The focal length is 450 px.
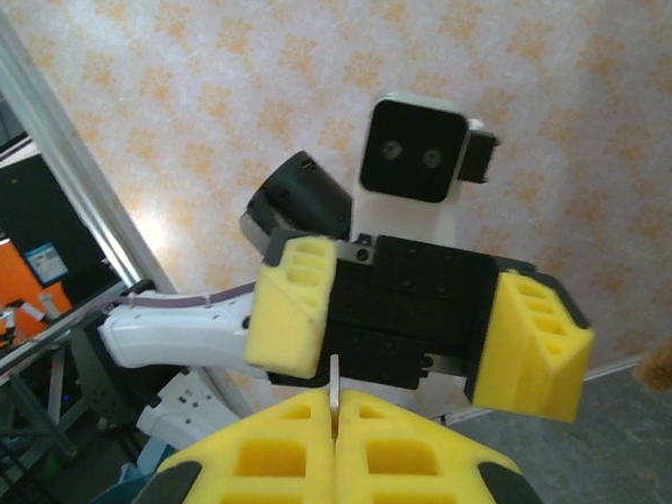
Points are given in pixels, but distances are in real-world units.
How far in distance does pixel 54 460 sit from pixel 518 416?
3.585 metres

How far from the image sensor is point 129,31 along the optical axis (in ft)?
2.113

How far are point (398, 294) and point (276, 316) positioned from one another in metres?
0.079

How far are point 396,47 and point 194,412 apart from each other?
0.519 m

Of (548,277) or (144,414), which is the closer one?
(548,277)

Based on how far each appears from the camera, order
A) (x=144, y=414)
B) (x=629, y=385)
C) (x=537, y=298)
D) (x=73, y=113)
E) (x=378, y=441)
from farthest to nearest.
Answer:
1. (x=73, y=113)
2. (x=629, y=385)
3. (x=144, y=414)
4. (x=537, y=298)
5. (x=378, y=441)

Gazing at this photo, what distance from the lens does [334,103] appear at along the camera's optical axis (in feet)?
2.098

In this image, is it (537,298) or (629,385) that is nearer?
(537,298)

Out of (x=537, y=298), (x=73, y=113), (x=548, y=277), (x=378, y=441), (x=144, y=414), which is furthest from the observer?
(x=73, y=113)

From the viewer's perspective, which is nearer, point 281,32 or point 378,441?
point 378,441

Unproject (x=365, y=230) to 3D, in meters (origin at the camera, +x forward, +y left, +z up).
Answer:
(0.210, -0.014, 0.010)

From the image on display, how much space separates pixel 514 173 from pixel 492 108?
0.099 metres

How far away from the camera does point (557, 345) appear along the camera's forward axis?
0.468 ft

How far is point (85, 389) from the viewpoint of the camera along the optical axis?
1.493 ft

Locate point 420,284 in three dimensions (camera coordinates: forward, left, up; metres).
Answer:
(0.200, -0.038, -0.014)

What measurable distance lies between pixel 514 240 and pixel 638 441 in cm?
29.6

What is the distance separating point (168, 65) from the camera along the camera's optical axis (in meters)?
0.653

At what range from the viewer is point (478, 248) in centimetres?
68.4

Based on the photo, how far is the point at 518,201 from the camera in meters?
0.652

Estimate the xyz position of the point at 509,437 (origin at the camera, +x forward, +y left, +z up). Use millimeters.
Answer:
(616, -239, -256)

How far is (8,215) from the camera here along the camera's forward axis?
80.5cm

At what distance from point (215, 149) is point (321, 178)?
1.493 feet

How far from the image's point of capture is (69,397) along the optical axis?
347.7 centimetres
